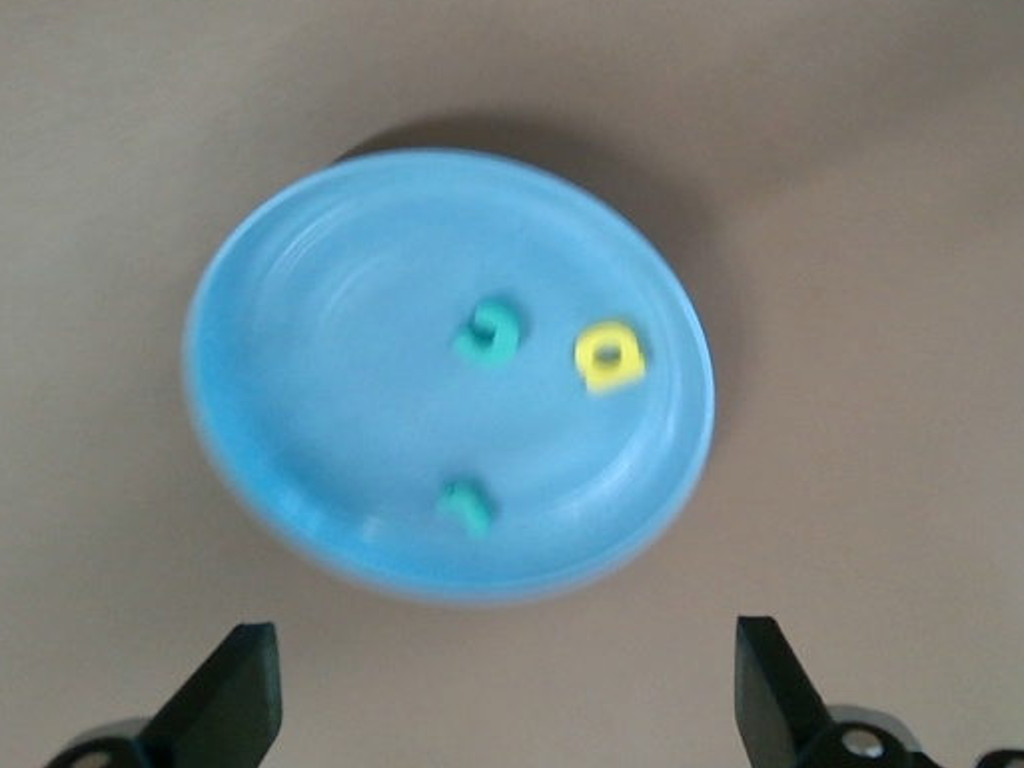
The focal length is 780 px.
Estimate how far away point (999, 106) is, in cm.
25.5
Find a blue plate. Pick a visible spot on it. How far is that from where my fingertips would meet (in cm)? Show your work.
Where the fingertips would meet: pixel (512, 638), depth ≈ 16.4 cm
Blue plate: pixel (450, 382), depth ≈ 31.1 cm
Forward = object depth - fingertip depth = 31.1 - 16.4 = 14.7 cm
Right of the fingertips ≈ -3.4 cm
Down from the fingertips ≈ -4.8 cm
Distance = √(forward² + right² + down²) = √(14.7² + (-3.4)² + (-4.8)²) = 15.8 cm
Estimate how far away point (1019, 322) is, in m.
0.29
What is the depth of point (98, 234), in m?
0.29
